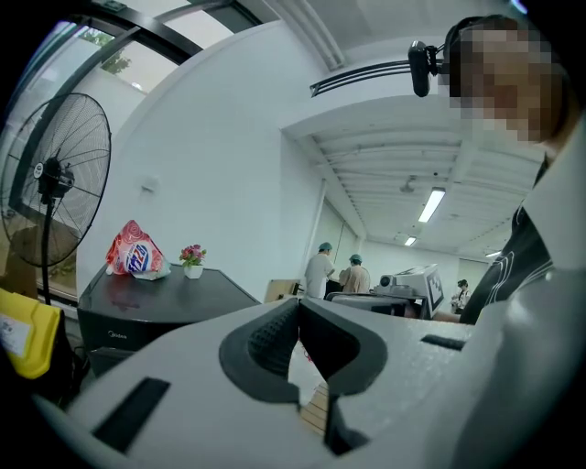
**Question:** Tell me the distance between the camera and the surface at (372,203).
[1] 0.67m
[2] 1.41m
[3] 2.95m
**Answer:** [3] 2.95m

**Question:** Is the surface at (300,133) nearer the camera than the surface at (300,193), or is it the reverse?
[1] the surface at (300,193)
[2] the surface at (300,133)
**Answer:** [2] the surface at (300,133)

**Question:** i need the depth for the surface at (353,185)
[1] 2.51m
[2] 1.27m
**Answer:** [1] 2.51m

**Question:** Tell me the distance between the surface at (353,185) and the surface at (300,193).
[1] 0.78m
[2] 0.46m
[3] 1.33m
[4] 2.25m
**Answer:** [3] 1.33m

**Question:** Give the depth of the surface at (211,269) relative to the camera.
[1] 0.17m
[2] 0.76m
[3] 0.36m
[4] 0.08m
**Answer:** [2] 0.76m

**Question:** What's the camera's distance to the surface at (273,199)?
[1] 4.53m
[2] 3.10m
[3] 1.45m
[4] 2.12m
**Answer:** [3] 1.45m

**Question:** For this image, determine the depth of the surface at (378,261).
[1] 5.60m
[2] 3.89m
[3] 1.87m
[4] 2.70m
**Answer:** [2] 3.89m

